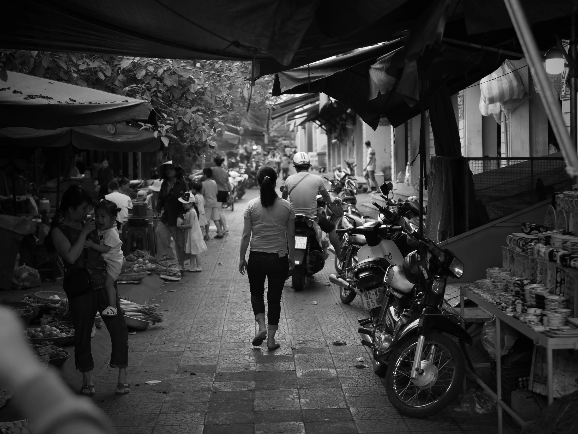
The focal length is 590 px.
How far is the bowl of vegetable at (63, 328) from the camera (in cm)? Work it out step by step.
Opposite edges: (49, 324), (72, 324)
Physical span ≈ 24.8 cm
Span in pixels = 72 − 49 = 23 px
Depth = focal length × physical span / span in pixels = 590 × 24.8 / 23 = 636.2 cm
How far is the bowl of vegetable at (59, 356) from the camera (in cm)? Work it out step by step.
Opposite edges: (51, 349), (69, 356)
Physical span ≈ 18.6 cm
Span in pixels = √((69 − 51)² + (356 − 349)²) = 19 px
Depth = focal length × physical span / span in pixels = 590 × 18.6 / 19 = 577.6 cm
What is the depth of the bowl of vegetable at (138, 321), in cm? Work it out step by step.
Opposite edges: (123, 316), (150, 323)
Physical span ≈ 32.9 cm
Span in pixels = √((150 − 123)² + (323 − 316)²) = 28 px
Depth = focal length × physical span / span in pixels = 590 × 32.9 / 28 = 693.2 cm
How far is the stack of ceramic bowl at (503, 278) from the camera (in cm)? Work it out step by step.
Opposite edges: (491, 277), (512, 275)
Physical span ≈ 16.1 cm
Span in pixels = √((512 − 491)² + (277 − 275)²) = 21 px
Depth = focal length × physical span / span in pixels = 590 × 16.1 / 21 = 452.3 cm
